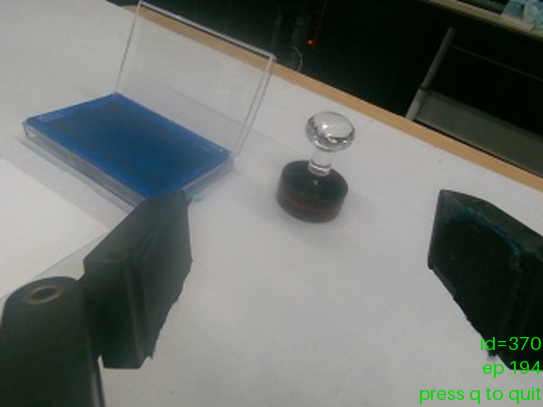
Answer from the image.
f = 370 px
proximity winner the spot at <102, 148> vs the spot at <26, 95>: the spot at <102, 148>
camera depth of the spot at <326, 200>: 27.1cm
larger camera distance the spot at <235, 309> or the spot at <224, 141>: the spot at <224, 141>
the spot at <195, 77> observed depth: 31.1cm
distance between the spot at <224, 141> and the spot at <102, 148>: 9.3cm
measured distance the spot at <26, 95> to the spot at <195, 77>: 15.9cm
